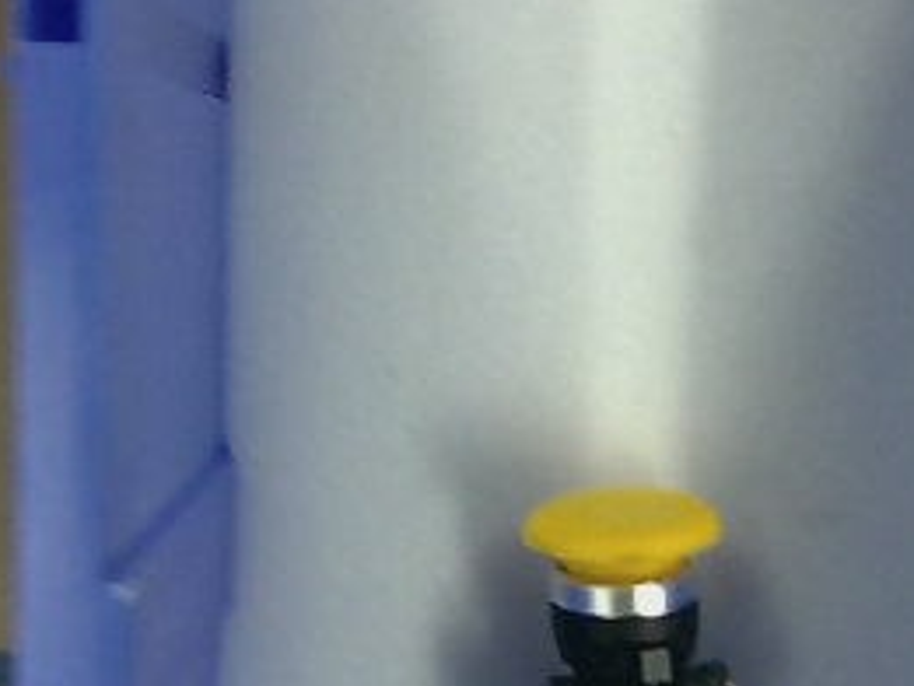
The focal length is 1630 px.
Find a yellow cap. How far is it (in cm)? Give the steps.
Position in the image: (632, 533)
Endpoints: (527, 535), (719, 535)
Size in pixels = 719 − 527 = 192 px
True size ≈ 3.9 cm
Distance from the camera = focal length × true size ÷ size in pixels = 1630 × 3.9 ÷ 192 = 33.1 cm
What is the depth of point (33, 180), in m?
0.226
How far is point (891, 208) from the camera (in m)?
0.338
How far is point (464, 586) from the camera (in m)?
0.341
